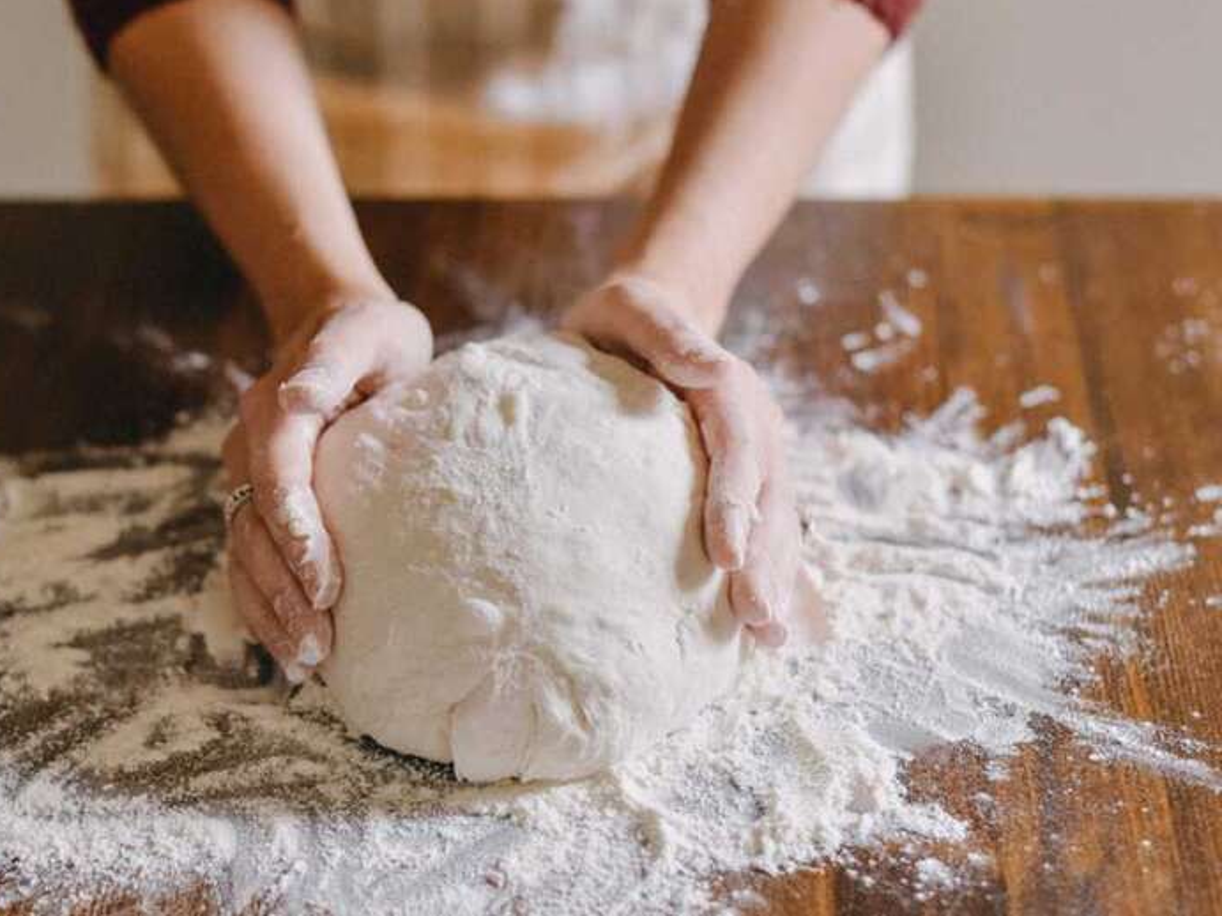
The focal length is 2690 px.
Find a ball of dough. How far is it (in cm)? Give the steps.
Position in the image: (524, 563)
Edge pixels: (481, 343), (563, 778)
Apparent size = √((563 − 481)² + (778 − 343)²) = 443 px
Actual size ≈ 20.0 cm
Depth = focal length × actual size ÷ apparent size = 2690 × 20.0 ÷ 443 = 121.4 cm
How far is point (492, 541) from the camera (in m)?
1.20
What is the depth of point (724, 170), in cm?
141.3
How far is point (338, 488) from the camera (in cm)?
124.5
